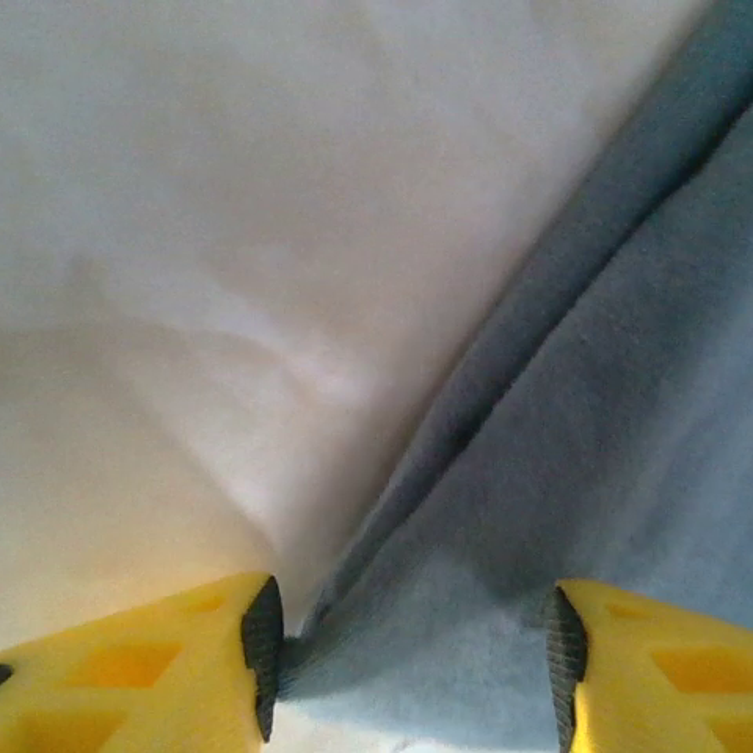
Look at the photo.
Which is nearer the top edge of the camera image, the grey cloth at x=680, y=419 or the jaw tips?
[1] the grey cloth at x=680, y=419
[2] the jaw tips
[1]
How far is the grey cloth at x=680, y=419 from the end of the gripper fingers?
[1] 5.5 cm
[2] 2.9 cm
[1]
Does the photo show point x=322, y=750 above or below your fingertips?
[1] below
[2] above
[1]
